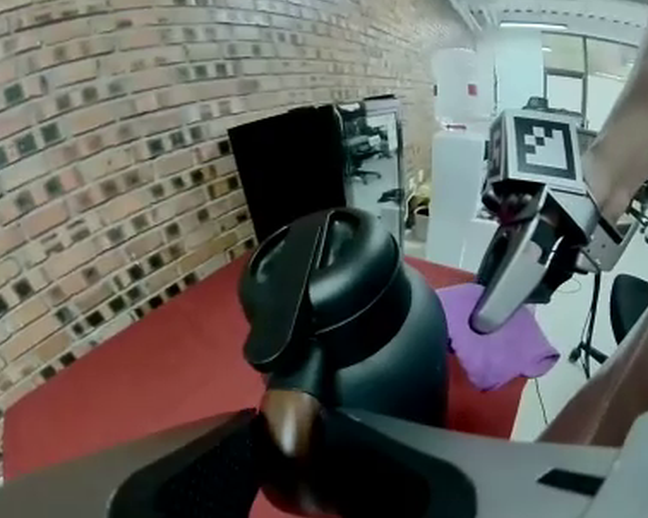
**Question:** Roughly how far is the spot at 170,52 from the red tabletop @ 143,374 in the actual scene?
**Answer:** 80.9 centimeters

**Question:** How far away from the viewer does the red tabletop @ 143,374 sit?
**Answer:** 32.1 centimeters

**Question:** Quick one: depth of the spot at 444,88?
**Answer:** 123.5 centimeters

**Question:** Can you tell me whether the spot at 474,211 or the spot at 227,283 is closer to the camera?
**Answer:** the spot at 227,283

**Question:** Find the distance between the spot at 170,52 and the camera.
**Answer:** 53.1 centimeters

